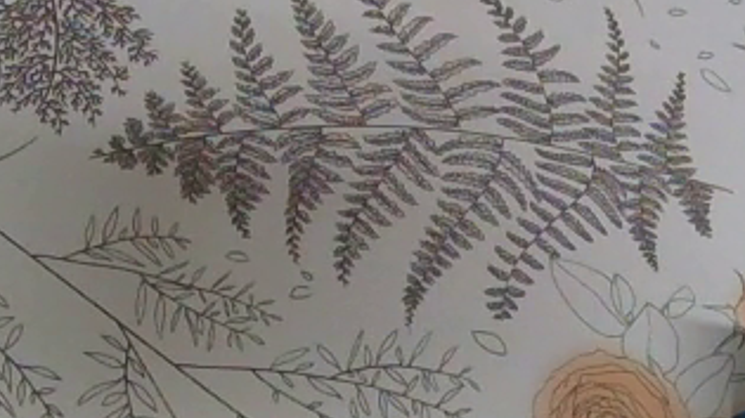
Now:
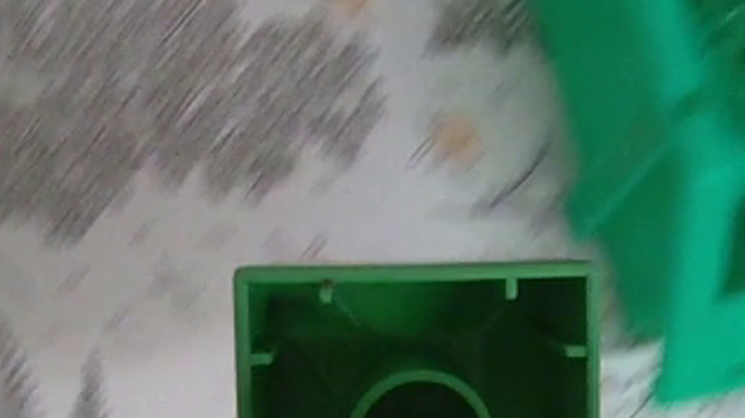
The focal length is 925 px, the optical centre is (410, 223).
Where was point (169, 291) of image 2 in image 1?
out of view
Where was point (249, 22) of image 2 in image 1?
out of view
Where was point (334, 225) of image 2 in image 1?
out of view
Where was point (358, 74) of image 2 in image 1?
out of view
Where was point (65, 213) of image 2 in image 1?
out of view
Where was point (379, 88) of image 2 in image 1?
out of view
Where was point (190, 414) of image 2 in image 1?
out of view
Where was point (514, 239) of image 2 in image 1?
out of view
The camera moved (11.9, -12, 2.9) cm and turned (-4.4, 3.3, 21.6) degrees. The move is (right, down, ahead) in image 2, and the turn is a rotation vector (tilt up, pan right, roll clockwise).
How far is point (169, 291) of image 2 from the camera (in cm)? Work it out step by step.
Same point in image 1: out of view, so can't triangulate
Estimated depth ≈ 24.1 cm
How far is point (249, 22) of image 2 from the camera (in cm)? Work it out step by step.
Same point in image 1: out of view, so can't triangulate
Estimated depth ≈ 27.2 cm
